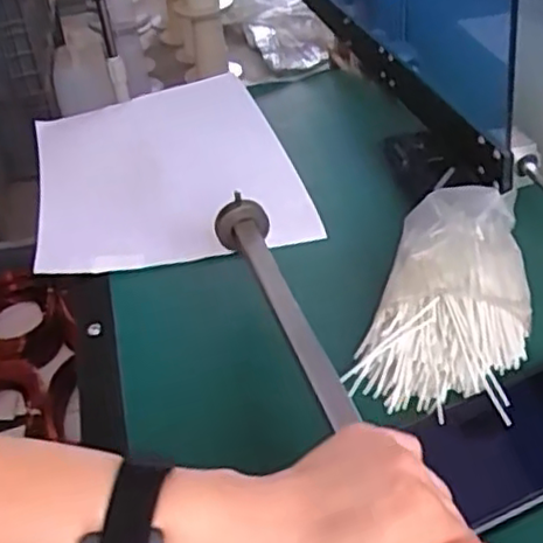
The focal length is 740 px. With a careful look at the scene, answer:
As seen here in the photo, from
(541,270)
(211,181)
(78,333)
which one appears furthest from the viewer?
(78,333)

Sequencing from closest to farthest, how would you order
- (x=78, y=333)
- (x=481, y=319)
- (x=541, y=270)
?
(x=481, y=319), (x=541, y=270), (x=78, y=333)

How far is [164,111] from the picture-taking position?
0.871 metres

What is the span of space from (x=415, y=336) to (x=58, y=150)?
0.533 metres

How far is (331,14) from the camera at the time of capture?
1.020m

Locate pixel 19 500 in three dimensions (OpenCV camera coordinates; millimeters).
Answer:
(-106, 95, 322)

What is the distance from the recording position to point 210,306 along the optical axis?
2.148 feet

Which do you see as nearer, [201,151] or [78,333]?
[201,151]

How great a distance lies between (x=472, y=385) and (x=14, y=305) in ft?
2.689

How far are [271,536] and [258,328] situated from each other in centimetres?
34.0

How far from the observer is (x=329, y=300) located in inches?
40.72

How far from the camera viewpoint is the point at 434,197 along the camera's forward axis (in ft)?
1.992

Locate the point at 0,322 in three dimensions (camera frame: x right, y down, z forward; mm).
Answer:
(-404, 74, 1112)

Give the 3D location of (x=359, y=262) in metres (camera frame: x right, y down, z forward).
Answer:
(0.119, -0.014, 1.009)

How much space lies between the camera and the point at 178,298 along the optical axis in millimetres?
648

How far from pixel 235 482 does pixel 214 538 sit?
0.031m

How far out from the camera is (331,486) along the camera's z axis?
0.346m

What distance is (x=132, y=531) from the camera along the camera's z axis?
325 millimetres

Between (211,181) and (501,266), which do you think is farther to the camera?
(211,181)

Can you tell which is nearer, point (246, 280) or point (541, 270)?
point (541, 270)

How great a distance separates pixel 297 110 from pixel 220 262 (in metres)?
0.359

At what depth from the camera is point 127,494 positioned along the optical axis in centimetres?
33.6

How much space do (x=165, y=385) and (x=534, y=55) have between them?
1.475 feet
